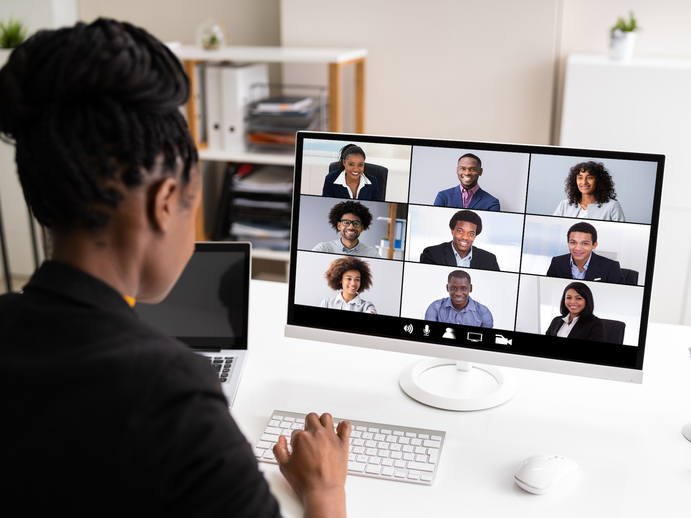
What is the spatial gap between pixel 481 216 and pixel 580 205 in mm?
163

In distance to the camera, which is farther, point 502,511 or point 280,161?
point 280,161

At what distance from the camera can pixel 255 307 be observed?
1593 mm

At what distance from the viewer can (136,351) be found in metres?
0.59

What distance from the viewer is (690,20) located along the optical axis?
2457mm

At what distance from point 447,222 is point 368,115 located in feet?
5.67

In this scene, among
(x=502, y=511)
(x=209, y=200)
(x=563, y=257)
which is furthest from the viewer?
(x=209, y=200)

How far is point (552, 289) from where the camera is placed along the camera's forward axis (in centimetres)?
110

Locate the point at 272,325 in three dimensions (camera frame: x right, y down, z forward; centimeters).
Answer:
(-17, 15, 150)

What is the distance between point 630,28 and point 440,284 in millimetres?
1689

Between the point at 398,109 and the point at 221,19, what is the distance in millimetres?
922

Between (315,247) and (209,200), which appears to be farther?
(209,200)

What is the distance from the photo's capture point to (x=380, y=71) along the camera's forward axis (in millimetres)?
2695

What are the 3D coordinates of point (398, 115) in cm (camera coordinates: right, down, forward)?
(22, -60, 273)

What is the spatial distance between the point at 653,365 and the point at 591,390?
0.19 meters

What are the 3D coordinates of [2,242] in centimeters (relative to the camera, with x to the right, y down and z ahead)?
(-157, -7, 303)

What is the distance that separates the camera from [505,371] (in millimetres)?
1291

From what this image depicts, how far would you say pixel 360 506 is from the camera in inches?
36.5

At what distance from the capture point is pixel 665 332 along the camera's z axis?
4.82 ft

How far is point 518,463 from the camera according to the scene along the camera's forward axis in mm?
1021

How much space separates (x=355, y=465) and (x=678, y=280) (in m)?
1.91

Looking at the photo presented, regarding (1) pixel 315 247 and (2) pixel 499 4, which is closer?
(1) pixel 315 247

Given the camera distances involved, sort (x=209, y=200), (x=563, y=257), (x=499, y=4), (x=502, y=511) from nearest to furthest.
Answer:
(x=502, y=511) < (x=563, y=257) < (x=499, y=4) < (x=209, y=200)
